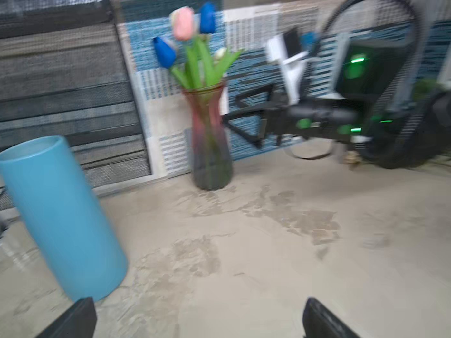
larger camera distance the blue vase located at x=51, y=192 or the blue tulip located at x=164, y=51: The blue tulip
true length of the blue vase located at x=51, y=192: 22.0 centimeters
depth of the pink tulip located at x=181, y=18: 35.0 centimeters
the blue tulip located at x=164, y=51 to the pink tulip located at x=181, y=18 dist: 5.6 centimeters
